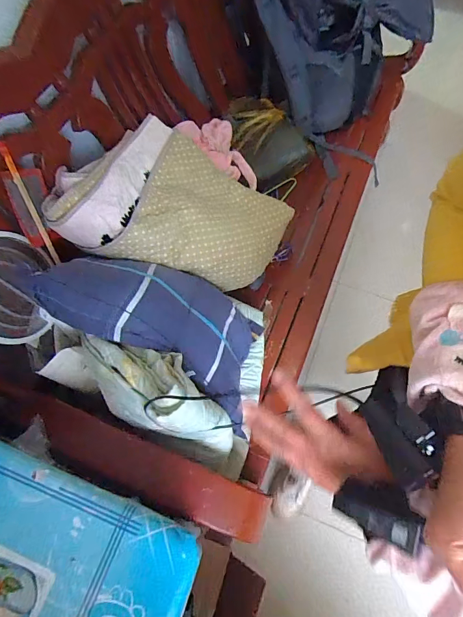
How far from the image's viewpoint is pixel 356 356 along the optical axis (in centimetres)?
60.9

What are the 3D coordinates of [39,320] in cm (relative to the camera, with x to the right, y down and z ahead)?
(-41.3, 2.6, 78.5)

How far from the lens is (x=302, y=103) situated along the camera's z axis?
1.21m

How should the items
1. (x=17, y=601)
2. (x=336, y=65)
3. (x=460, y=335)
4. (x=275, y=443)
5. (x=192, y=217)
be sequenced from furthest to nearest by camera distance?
(x=336, y=65), (x=192, y=217), (x=17, y=601), (x=275, y=443), (x=460, y=335)

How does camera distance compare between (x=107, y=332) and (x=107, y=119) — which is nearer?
(x=107, y=332)

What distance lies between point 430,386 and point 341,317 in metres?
0.91

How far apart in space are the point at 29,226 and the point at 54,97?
29.0 centimetres

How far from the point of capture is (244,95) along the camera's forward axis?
49.26 inches

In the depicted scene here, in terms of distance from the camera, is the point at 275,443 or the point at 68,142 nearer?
the point at 275,443

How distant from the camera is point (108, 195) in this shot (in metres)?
0.76

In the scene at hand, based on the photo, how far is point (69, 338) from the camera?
32.01 inches

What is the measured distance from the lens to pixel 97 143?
894 millimetres

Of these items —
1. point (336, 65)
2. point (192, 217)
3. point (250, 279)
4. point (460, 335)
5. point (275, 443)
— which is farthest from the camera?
point (336, 65)

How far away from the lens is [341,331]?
1150 mm

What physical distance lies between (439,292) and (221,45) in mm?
1235

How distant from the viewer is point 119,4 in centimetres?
88.1

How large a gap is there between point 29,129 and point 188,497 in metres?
0.80

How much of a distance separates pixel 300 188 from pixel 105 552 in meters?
1.08

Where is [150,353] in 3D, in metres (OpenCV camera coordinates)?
(-0.146, 0.082, 0.658)

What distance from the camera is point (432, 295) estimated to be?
1.004 ft

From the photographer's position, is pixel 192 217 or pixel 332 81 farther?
pixel 332 81

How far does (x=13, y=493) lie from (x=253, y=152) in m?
1.09

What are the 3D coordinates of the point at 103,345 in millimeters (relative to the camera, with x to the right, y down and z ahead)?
(-234, 68, 663)
